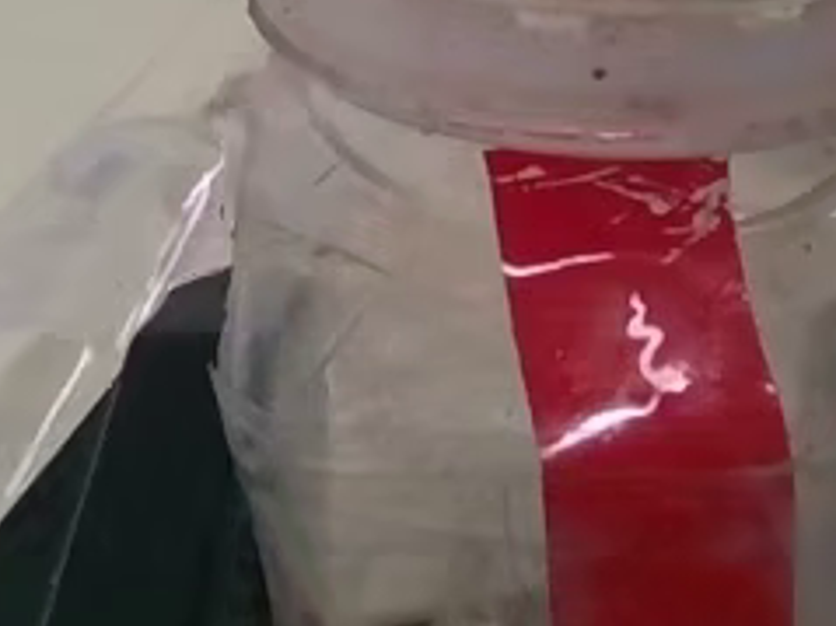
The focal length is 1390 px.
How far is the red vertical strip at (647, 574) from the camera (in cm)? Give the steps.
Physical span ≈ 1.1 cm
Endpoints: (551, 583), (791, 561)
Span in the image = sqrt((791 - 551)^2 + (583 - 561)^2) = 241 px
Distance = focal length * physical span / span in the image = 1390 * 1.1 / 241 = 6.3 cm
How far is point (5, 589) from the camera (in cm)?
6.3
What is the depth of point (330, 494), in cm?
6.3
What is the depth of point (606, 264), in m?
0.062
